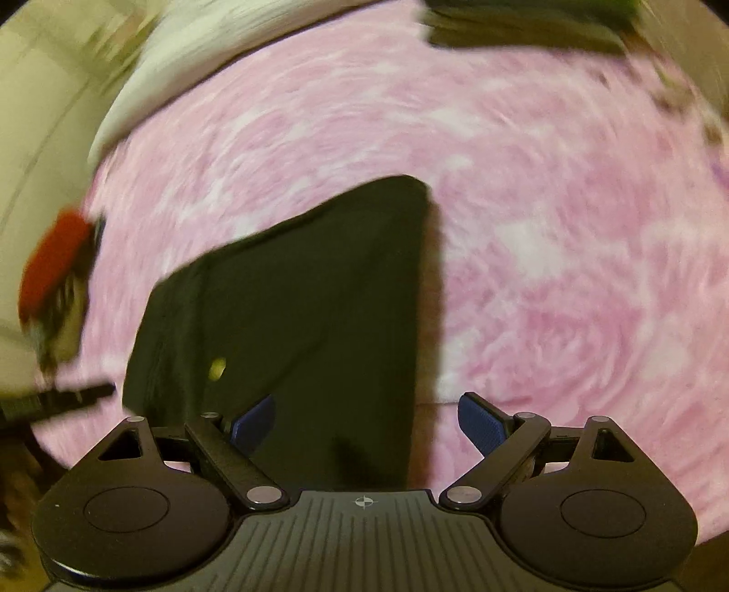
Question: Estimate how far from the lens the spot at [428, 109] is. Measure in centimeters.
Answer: About 33.7 cm.

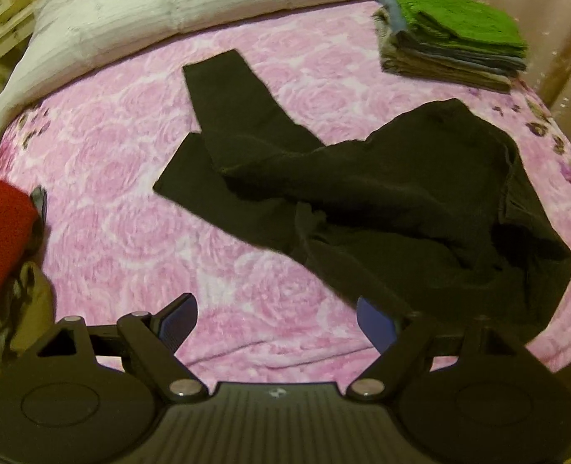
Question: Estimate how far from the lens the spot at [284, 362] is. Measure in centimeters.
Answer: About 36.4 cm.

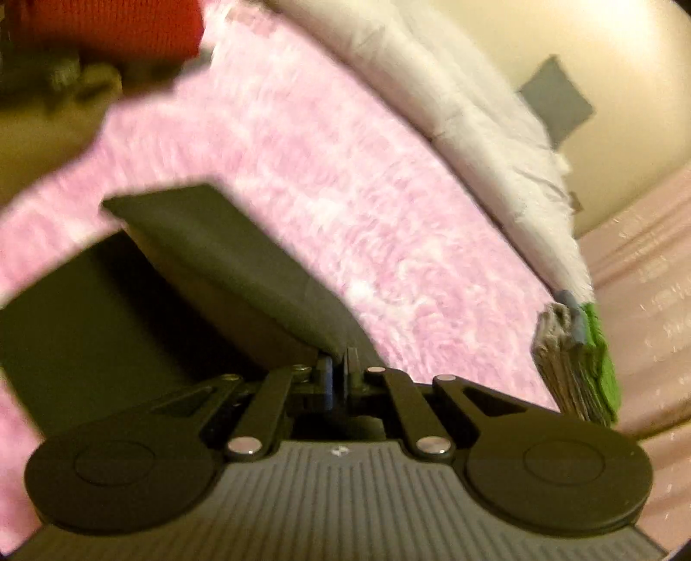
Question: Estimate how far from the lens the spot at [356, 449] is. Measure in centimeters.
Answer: About 6.1 cm.

